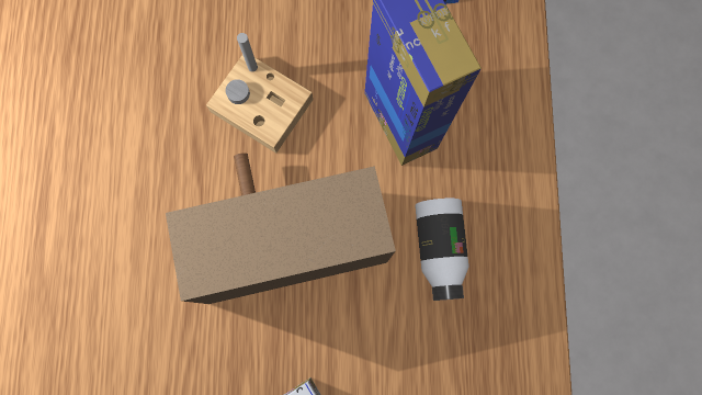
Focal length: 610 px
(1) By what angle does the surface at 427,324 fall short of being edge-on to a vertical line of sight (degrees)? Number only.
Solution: 90
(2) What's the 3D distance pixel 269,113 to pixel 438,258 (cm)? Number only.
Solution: 23
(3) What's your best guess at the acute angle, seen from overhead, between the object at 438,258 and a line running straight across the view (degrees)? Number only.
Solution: 86
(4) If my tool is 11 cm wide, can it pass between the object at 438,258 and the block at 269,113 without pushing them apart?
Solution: Yes.
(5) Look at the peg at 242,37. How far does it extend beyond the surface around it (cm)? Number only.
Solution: 7
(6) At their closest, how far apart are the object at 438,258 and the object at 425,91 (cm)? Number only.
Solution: 5
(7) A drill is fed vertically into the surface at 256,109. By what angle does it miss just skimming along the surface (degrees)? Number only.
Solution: 90
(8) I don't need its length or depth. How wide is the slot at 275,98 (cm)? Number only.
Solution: 1
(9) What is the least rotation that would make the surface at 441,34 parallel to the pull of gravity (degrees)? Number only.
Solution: 90
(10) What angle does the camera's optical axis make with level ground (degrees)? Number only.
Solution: 79
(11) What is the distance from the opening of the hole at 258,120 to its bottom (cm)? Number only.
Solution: 2
